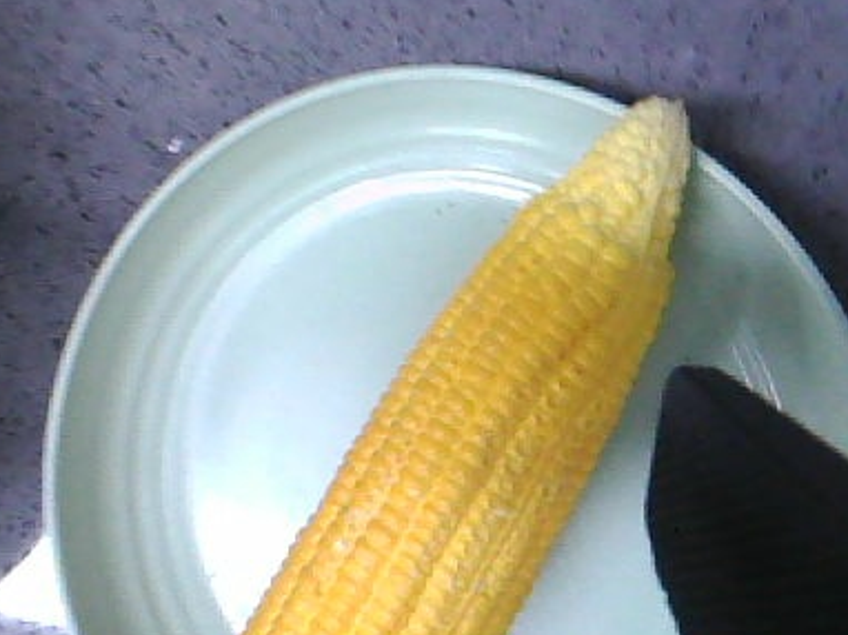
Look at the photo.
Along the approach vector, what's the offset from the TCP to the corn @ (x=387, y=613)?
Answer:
2.5 in.
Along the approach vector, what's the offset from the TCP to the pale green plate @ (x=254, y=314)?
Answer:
6.2 in.
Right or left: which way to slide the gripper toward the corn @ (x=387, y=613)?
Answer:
Right.
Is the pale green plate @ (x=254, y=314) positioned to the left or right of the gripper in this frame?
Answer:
Left.
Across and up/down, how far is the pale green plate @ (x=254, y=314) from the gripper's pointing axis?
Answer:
0.6 in to the left; 2.7 in down.
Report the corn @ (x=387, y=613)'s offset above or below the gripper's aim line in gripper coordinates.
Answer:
3.2 in down.
